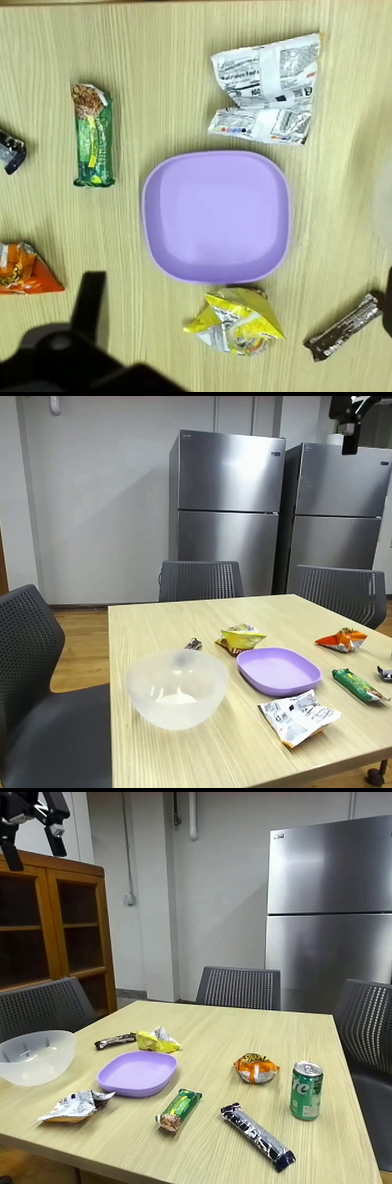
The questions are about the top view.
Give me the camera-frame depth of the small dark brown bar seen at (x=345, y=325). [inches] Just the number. 27.8
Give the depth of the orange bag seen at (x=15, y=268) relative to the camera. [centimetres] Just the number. 69.9
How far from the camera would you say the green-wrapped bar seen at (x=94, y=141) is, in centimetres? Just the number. 62.9
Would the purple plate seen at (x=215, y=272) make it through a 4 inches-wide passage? No
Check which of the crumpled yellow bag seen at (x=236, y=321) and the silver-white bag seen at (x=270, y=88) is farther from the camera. crumpled yellow bag
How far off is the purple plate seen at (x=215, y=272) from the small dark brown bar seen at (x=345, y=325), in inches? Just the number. 7.6
